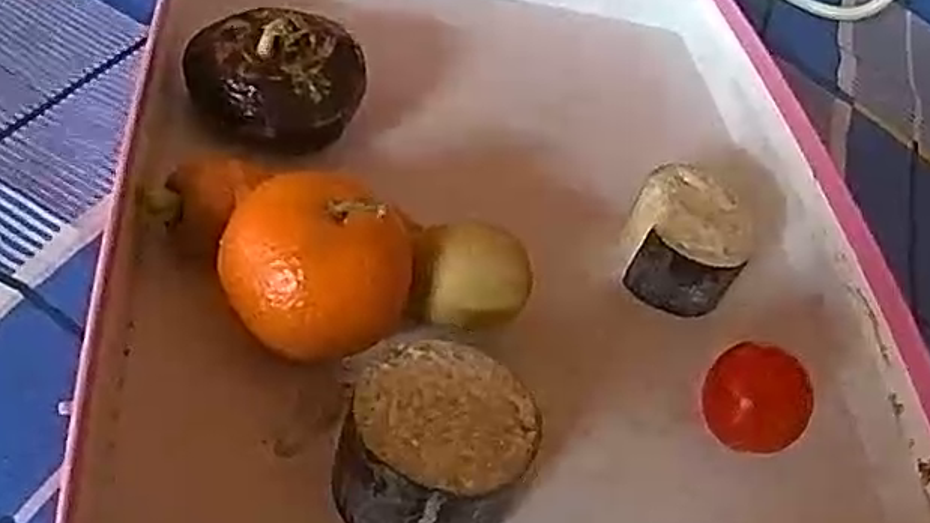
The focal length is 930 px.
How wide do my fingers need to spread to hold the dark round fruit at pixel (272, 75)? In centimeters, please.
About 4.6 centimeters.
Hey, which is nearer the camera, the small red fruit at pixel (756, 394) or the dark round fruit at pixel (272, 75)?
That would be the small red fruit.
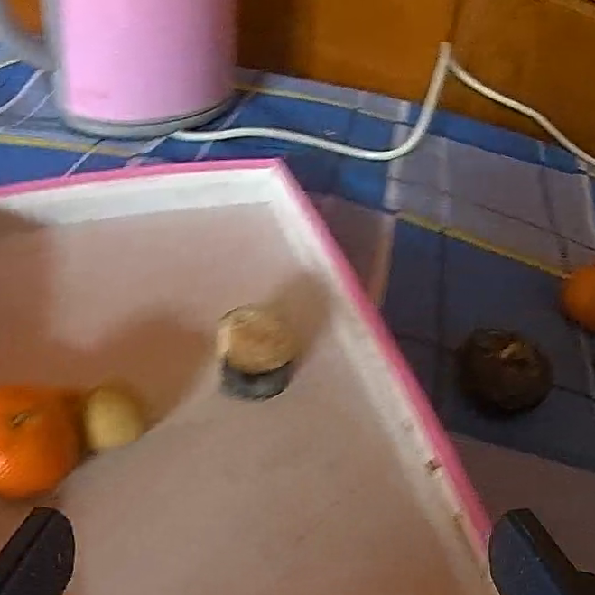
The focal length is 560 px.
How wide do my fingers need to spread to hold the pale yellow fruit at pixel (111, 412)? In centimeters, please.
About 2.2 centimeters.
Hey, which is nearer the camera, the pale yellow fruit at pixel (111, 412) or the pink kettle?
That would be the pale yellow fruit.
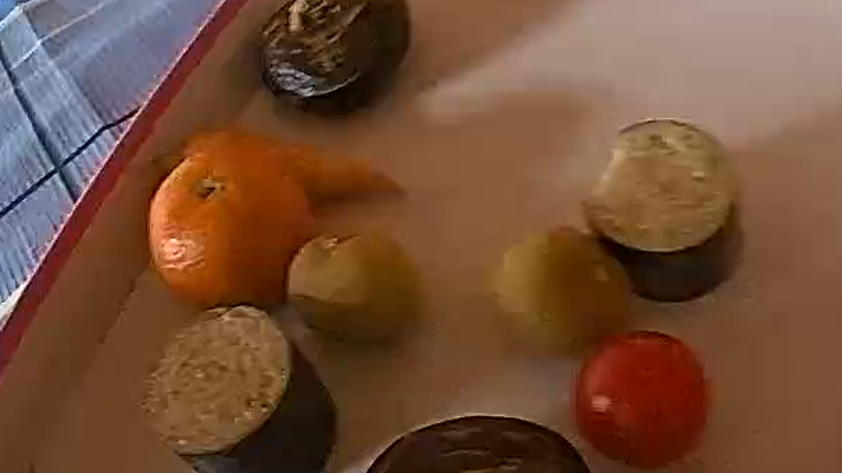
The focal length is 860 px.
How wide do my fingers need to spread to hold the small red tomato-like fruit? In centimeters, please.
About 2.4 centimeters.
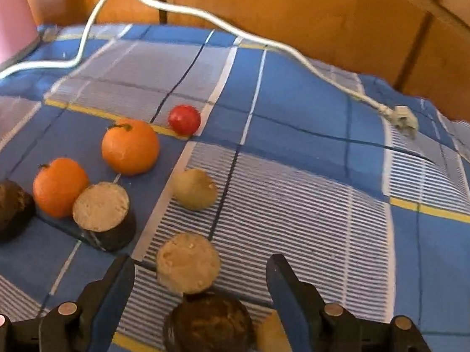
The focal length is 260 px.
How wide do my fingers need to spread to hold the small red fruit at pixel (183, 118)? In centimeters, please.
About 2.4 centimeters.
